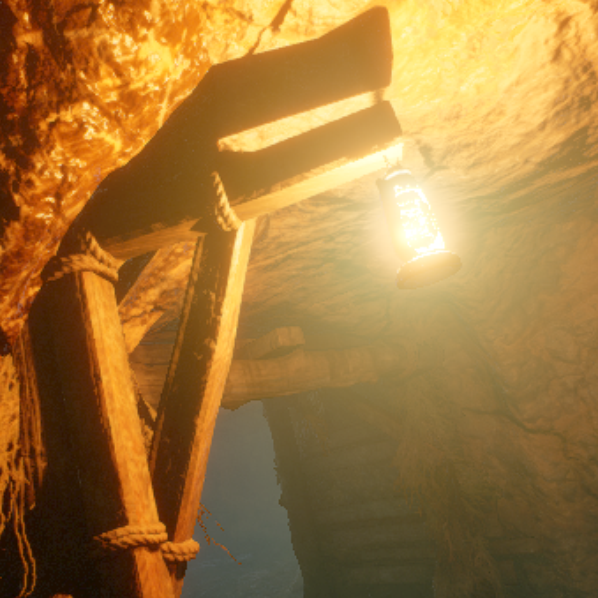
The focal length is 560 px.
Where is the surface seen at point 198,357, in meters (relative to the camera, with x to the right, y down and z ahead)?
(-0.39, 0.23, 2.20)

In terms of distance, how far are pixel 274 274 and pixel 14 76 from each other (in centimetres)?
285

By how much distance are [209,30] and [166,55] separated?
218 millimetres

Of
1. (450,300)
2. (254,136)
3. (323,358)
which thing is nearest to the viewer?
(254,136)

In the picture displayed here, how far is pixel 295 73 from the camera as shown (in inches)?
89.3

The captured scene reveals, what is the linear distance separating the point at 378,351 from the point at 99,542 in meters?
3.95

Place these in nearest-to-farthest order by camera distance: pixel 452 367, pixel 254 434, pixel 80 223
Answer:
pixel 80 223 → pixel 452 367 → pixel 254 434

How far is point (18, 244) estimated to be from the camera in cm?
190

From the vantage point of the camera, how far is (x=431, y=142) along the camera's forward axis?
2.95 metres

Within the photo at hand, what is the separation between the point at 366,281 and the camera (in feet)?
17.5

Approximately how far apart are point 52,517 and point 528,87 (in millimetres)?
2674

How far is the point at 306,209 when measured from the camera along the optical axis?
347 centimetres

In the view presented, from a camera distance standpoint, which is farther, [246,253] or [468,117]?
[468,117]

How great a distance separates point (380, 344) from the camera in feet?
18.9

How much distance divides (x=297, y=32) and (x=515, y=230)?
3492mm

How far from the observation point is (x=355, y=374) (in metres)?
5.25

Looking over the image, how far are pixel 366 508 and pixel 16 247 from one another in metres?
6.27

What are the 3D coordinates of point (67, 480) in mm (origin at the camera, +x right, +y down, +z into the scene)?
(-837, 662, 2004)

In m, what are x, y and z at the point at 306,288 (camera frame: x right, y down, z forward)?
(0.06, -0.08, 5.06)

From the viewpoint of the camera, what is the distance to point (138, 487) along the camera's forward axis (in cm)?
201

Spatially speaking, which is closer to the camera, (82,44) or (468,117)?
(82,44)

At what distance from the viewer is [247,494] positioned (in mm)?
23512
